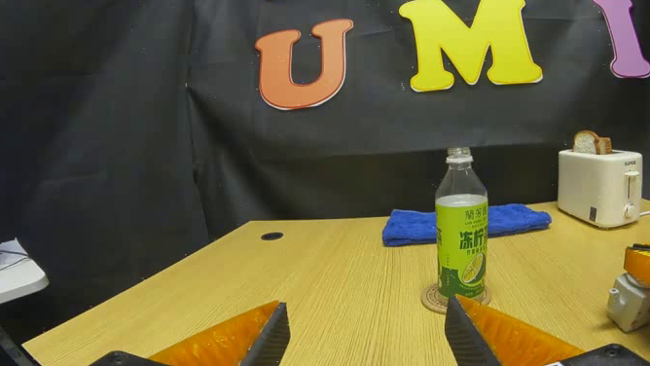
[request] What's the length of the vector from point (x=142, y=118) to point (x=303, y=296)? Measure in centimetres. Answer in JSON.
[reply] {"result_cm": 74.7}
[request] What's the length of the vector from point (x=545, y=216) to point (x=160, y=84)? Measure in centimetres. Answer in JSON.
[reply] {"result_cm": 107.6}
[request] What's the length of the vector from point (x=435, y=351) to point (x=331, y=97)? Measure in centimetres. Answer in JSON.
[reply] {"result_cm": 69.4}
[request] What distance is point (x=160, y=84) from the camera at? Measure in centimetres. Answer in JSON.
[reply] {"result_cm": 82.5}
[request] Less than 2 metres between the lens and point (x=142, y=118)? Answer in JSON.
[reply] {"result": true}
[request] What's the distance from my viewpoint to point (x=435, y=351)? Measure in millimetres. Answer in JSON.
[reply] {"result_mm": 240}
